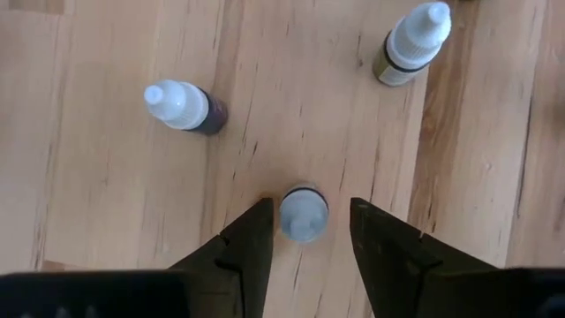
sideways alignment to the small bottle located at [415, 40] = Right 3.0 cm.
